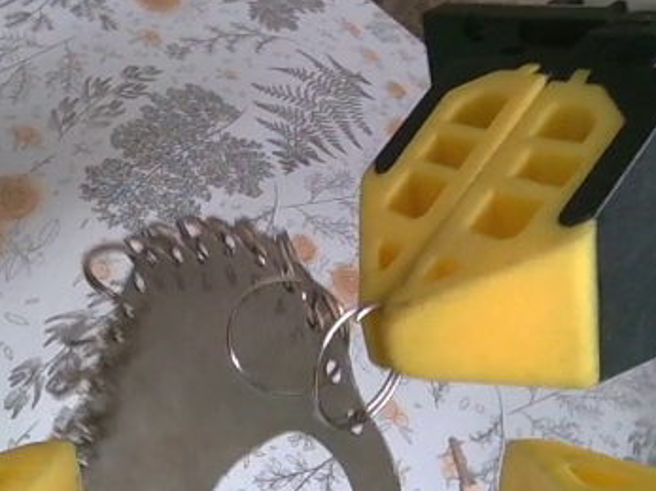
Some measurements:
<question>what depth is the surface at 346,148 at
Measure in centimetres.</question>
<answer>Roughly 57.7 centimetres from the viewpoint.</answer>
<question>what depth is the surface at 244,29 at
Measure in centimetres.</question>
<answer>Roughly 60.7 centimetres from the viewpoint.</answer>
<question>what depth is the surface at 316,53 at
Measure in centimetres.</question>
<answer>Roughly 63.3 centimetres from the viewpoint.</answer>
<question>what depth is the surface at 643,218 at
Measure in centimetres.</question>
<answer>Roughly 13.3 centimetres from the viewpoint.</answer>
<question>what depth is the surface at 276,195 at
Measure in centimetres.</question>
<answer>Roughly 51.5 centimetres from the viewpoint.</answer>
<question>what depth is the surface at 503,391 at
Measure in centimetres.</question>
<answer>Roughly 50.7 centimetres from the viewpoint.</answer>
